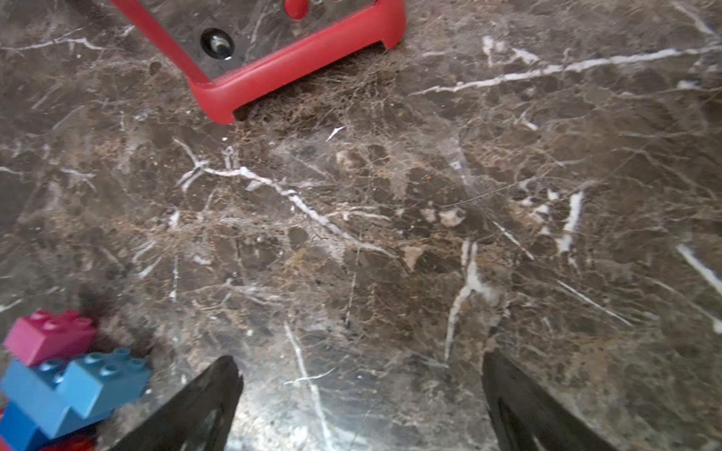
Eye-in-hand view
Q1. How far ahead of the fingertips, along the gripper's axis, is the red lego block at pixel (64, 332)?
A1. 69 millimeters

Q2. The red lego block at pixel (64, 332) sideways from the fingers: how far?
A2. left 220 millimeters

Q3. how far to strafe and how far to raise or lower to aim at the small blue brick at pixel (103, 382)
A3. left 163 millimeters / down 68 millimeters

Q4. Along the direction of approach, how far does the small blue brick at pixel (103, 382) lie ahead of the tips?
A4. 38 millimeters

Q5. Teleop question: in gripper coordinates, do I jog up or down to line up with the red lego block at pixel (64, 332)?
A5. down

